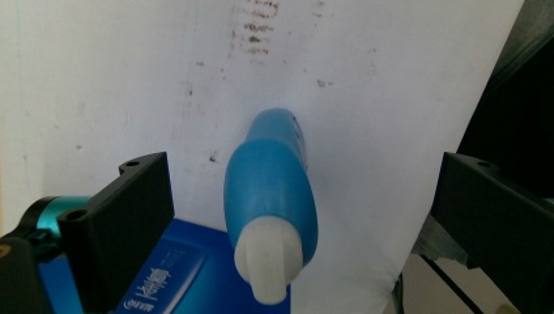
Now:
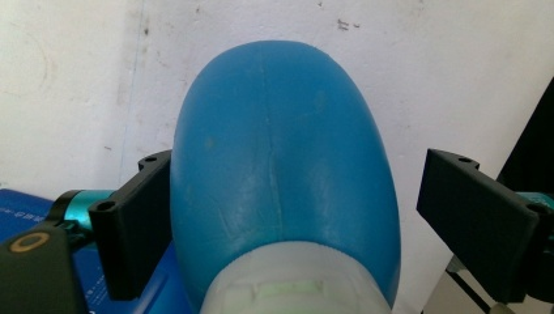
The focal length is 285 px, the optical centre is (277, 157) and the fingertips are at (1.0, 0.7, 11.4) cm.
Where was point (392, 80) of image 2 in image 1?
[358, 118]
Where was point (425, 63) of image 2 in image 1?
[380, 106]
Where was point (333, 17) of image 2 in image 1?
[314, 79]
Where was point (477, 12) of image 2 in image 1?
[413, 71]
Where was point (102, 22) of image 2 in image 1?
[162, 88]
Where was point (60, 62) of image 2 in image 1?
[135, 114]
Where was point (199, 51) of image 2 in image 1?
[225, 104]
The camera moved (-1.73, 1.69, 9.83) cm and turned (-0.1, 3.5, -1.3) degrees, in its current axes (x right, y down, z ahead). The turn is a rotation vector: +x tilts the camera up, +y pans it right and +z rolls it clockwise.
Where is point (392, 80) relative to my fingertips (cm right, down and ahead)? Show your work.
Same point in image 1: (358, 118)
Lens distortion: small
With the camera's turn undone = (358, 118) rotated by (0.1, -3.5, 1.3) degrees = (340, 120)
Shift in x = 340 − 392 = -52 px
Pixels from centre = 340 − 277 = 63 px
Depth = (focal length × move right − pixels from centre × move ahead) / shift = (285 × (-1.73) − 63 × 9.83) / (-52) = (-493.05 − 619.29) / (-52) = -1112.34 / (-52) = 21.4 cm
Right of the camera = (x − centre x) × depth / focal length = (392 − 277) × 21.4 / 285 = 8.6 cm
Down from the camera = (y − centre y) × depth / focal length = (80 − 157) × 21.4 / 285 = -5.8 cm
Offset = (right, down, depth) − fingertips = (8.6, -5.8, 21.4) − (1.0, 0.7, 11.4) = (7.6, -6.5, 10.0) cm
Between the fingers? no
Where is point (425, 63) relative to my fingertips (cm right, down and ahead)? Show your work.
Same point in image 1: (380, 106)
Lens distortion: small
With the camera's turn undone = (380, 106) rotated by (0.1, -3.5, 1.3) degrees = (362, 109)
Shift in x = 362 − 425 = -63 px
Pixels from centre = 362 − 277 = 85 px
Depth = (focal length × move right − pixels from centre × move ahead) / shift = (285 × (-1.73) − 85 × 9.83) / (-63) = (-493.05 − 835.55) / (-63) = -1328.6 / (-63) = 21.1 cm
Right of the camera = (x − centre x) × depth / focal length = (425 − 277) × 21.1 / 285 = 11.0 cm
Down from the camera = (y − centre y) × depth / focal length = (63 − 157) × 21.1 / 285 = -7.0 cm
Offset = (right, down, depth) − fingertips = (11.0, -7.0, 21.1) − (1.0, 0.7, 11.4) = (10.0, -7.7, 9.7) cm
Between the fingers? no
